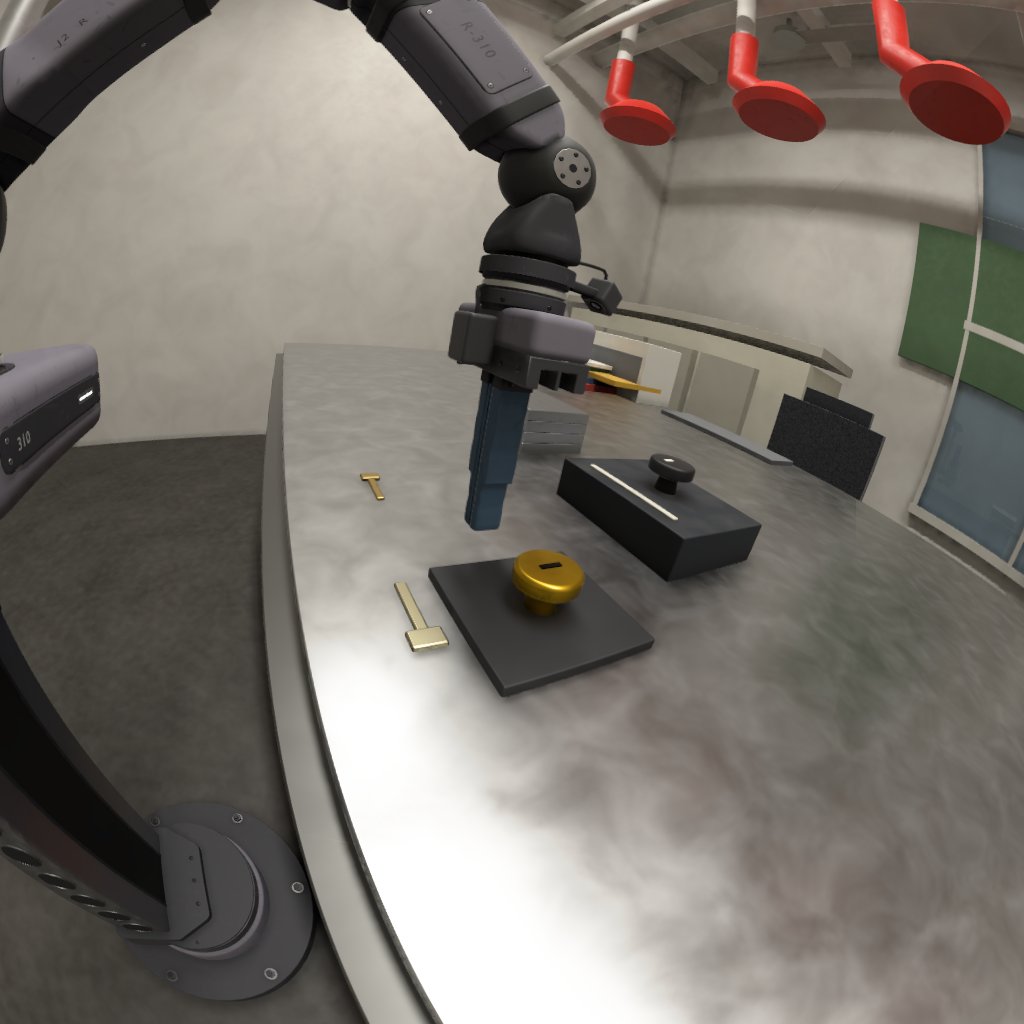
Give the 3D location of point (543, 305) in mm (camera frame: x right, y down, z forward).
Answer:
(21, -138, 270)

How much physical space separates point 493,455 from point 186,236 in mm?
3266

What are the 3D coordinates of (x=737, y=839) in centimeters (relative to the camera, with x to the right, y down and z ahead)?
(12.0, 17.4, 16.6)

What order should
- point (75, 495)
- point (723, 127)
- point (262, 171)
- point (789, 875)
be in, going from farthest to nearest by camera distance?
point (723, 127) → point (262, 171) → point (75, 495) → point (789, 875)

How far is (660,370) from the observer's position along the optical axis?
146.9 cm

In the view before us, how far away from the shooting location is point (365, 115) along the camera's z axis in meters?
2.086

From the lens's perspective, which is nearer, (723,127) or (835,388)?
(835,388)

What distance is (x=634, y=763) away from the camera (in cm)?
21.3

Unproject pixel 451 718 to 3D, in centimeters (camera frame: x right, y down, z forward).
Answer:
(-3.4, 11.5, 22.4)

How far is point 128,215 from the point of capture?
1.634 m

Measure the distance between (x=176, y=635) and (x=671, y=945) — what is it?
158.7cm

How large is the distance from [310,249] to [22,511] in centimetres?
251.4

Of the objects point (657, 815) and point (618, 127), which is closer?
point (657, 815)

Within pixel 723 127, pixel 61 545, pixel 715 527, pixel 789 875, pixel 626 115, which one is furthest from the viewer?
pixel 723 127

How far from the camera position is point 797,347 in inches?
73.94

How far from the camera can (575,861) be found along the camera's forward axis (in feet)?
0.510

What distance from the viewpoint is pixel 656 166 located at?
10.664ft

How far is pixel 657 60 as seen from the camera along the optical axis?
255.5 cm

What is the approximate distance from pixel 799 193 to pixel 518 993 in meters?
4.152

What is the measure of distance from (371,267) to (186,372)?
1544mm

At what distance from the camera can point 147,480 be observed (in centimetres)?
195.3

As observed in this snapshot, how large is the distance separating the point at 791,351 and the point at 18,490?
283.5 cm
